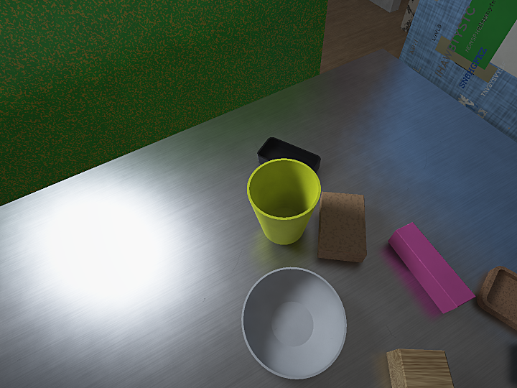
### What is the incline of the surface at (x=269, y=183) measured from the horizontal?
82°

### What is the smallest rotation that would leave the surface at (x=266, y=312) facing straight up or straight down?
25°

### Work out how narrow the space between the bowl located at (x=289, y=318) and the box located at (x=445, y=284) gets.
115 mm

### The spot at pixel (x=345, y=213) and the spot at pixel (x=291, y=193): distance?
83 mm

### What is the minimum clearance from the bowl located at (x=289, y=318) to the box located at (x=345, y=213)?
35 mm

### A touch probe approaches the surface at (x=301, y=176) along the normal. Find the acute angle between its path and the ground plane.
8°

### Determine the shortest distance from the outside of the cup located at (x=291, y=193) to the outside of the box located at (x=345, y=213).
17 mm

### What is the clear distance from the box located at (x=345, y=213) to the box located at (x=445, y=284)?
37 mm

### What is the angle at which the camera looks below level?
57°

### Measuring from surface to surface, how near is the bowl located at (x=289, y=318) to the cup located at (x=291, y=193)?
42 mm

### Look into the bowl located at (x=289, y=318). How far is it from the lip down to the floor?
36 mm

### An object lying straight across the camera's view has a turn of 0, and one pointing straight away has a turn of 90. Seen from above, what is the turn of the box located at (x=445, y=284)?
66°

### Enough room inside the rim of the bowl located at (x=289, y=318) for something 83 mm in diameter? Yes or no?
Yes

